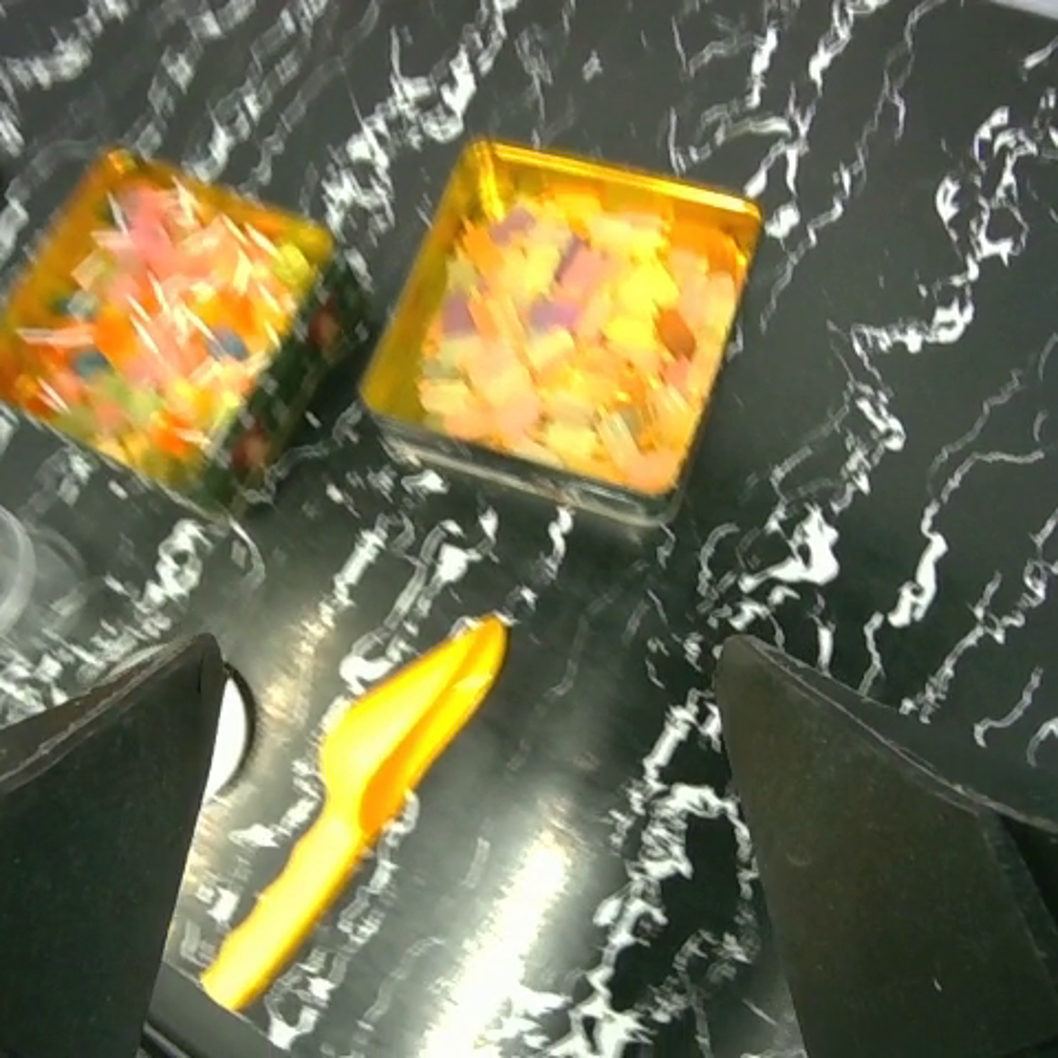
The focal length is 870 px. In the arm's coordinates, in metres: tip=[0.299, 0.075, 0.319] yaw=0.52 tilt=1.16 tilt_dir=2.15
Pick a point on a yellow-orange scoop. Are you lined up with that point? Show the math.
Yellow-orange scoop: at (382, 748)
Going straight down, the gripper lands at: (560, 745)
Offset right in the picture: about -0.078 m
Offset up in the picture: about -0.004 m
Picture right, in the arm's axes = (cos(yaw), sin(yaw)) = (cos(0.52), sin(0.52)) = (0.868, 0.497)
Picture up, in the arm's axes = (-sin(yaw), cos(yaw)) = (-0.497, 0.868)
Move = offset right * picture right + offset up * picture up = -0.078 * (0.868, 0.497) + (-0.004) * (-0.497, 0.868) = (-0.066, -0.042) m
Goal = tip + move = (0.299, 0.075) + (-0.066, -0.042) = (0.233, 0.033) m
Length of the move = sqrt((-0.066)^2 + (-0.042)^2) = 0.078 m
Lined up (within 0.02 m)? 0.078 >= 0.02, so no
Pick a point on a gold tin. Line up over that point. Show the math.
Gold tin: at (704, 225)
Going straight down, the gripper lands at: (560, 745)
Offset right in the picture: about 0.092 m
Offset up in the picture: about 0.277 m
Picture right, in the arm's axes = (cos(yaw), sin(yaw)) = (cos(0.52), sin(0.52)) = (0.868, 0.497)
Picture up, in the arm's axes = (-sin(yaw), cos(yaw)) = (-0.497, 0.868)
Move = offset right * picture right + offset up * picture up = 0.092 * (0.868, 0.497) + 0.277 * (-0.497, 0.868) = (-0.058, 0.286) m
Goal = tip + move = (0.299, 0.075) + (-0.058, 0.286) = (0.241, 0.361) m
Length of the move = sqrt((-0.058)^2 + 0.286^2) = 0.292 m
Lined up before the move (within 0.02 m)? 0.292 >= 0.02, so no
